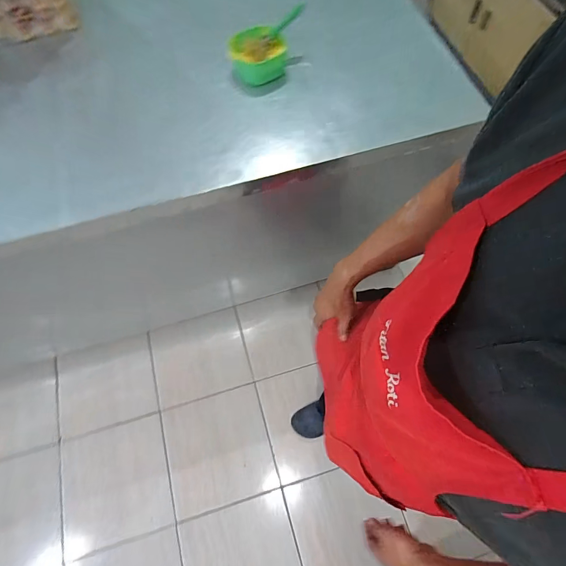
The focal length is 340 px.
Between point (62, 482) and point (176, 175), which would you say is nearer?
point (176, 175)

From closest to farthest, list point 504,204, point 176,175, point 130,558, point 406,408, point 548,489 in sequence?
point 548,489, point 504,204, point 406,408, point 176,175, point 130,558

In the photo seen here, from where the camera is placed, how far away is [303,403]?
4.581ft

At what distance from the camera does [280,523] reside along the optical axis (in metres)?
1.250

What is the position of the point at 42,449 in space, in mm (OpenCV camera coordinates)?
(-955, 659, 1339)

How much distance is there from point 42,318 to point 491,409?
4.382ft

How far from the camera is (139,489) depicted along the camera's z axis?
50.61 inches

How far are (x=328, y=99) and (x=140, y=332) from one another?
43.47 inches

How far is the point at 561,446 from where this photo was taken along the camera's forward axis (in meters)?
0.190

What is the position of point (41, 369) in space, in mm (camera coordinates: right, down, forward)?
(-994, 356, 1389)

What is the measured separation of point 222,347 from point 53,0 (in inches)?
48.00

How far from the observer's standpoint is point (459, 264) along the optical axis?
0.253 m

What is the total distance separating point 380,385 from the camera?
390mm

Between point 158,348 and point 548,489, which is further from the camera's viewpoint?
point 158,348

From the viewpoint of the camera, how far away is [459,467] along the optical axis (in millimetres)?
268

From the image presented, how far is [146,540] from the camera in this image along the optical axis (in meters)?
1.219

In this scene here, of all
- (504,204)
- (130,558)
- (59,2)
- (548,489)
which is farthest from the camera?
(130,558)

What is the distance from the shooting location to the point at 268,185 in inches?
31.19

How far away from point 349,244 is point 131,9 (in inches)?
39.06

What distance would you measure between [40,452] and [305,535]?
1074 mm

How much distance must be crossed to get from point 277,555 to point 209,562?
0.240 metres

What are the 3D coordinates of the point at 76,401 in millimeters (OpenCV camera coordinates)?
(-851, 488, 1393)

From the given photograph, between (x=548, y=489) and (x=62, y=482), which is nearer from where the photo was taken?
(x=548, y=489)
